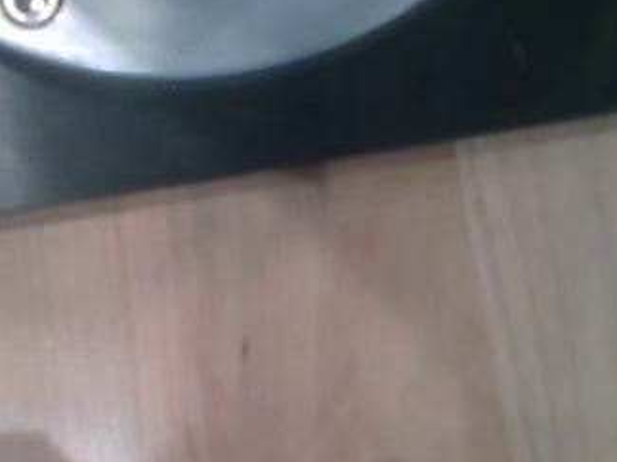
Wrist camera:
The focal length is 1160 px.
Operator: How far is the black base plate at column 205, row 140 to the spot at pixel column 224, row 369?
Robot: Estimated: 3.4 cm.
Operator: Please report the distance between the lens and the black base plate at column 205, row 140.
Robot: About 16.6 cm.
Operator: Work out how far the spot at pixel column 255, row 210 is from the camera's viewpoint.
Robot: I'd say 17.2 cm.
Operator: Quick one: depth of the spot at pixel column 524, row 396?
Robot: The spot at pixel column 524, row 396 sits about 17.0 cm away.
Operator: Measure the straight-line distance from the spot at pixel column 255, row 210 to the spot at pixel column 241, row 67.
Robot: The distance is about 2.8 cm.
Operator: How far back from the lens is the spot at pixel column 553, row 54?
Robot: The camera is 16.9 cm from the spot at pixel column 553, row 54.
